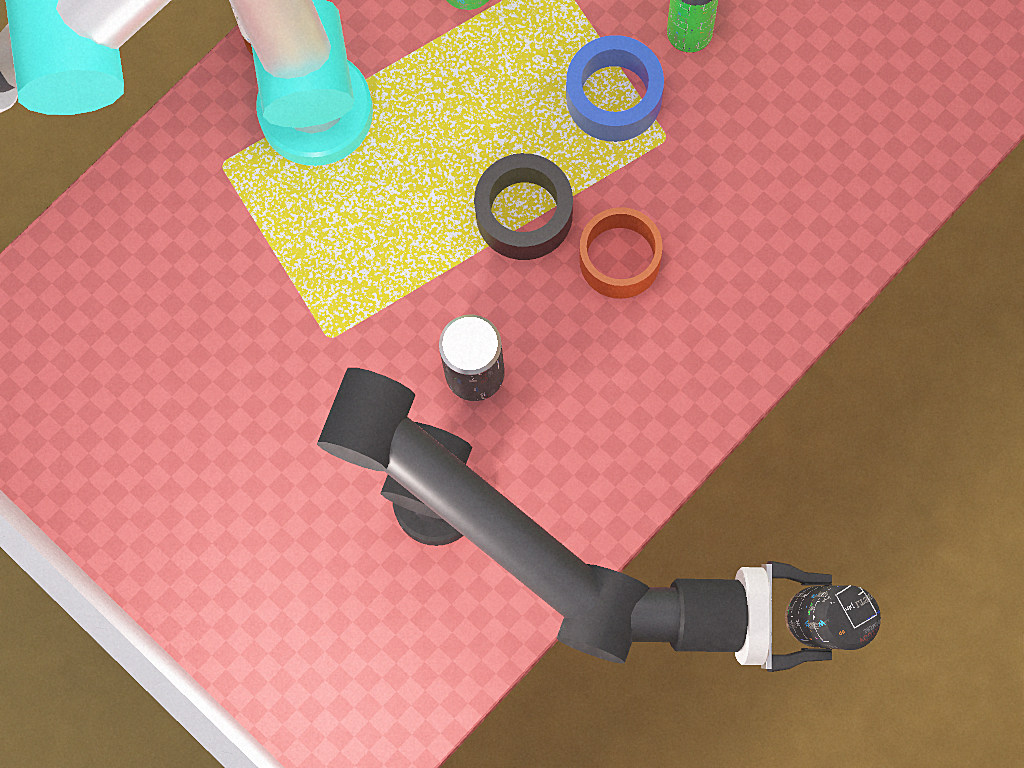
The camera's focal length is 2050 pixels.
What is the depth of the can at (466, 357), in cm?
215.1
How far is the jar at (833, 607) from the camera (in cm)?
195.1
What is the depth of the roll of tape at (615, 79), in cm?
232.1
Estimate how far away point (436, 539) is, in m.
2.201
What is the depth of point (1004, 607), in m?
2.868
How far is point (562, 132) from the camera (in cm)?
234.9
